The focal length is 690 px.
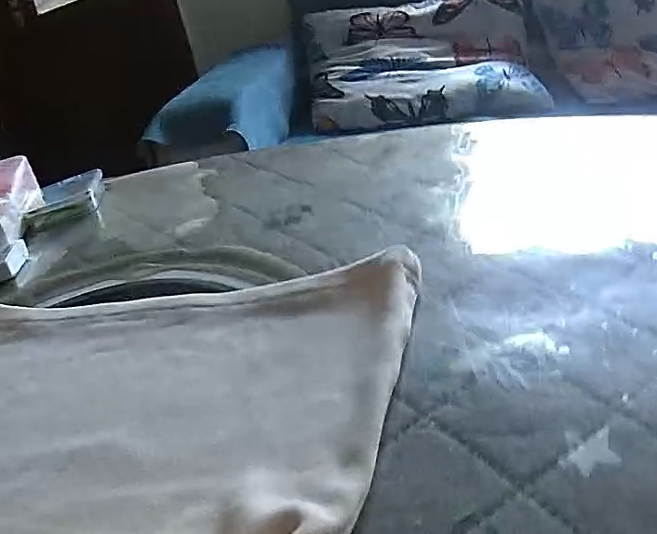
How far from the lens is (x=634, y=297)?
0.302 meters

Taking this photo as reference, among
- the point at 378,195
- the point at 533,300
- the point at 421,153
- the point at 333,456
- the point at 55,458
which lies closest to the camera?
the point at 333,456

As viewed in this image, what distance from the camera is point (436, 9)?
5.885ft

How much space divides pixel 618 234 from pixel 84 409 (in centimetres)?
29.1

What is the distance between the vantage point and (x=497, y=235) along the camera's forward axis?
0.378 metres

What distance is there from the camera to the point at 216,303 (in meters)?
0.365

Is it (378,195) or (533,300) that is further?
(378,195)

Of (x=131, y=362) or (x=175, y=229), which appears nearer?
(x=131, y=362)

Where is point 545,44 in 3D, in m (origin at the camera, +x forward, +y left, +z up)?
(1.783, -0.588, 0.641)

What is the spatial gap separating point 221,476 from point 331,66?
1698 millimetres

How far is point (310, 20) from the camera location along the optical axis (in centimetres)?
189.4

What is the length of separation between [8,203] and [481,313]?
0.399m

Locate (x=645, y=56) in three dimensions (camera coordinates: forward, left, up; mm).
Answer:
(1659, -830, 606)

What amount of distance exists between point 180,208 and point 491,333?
29.5 centimetres

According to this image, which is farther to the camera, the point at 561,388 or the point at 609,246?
the point at 609,246

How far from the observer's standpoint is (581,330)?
0.287 metres

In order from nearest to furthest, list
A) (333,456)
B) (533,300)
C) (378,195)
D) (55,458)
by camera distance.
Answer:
(333,456), (55,458), (533,300), (378,195)

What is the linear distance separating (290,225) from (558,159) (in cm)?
19.3

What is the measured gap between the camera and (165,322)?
0.364 meters

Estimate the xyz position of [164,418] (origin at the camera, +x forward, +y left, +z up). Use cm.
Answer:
(28.9, 7.2, -6.4)

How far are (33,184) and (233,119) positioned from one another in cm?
83.0

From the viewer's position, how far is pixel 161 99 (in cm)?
242.9

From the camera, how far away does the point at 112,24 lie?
2357 mm
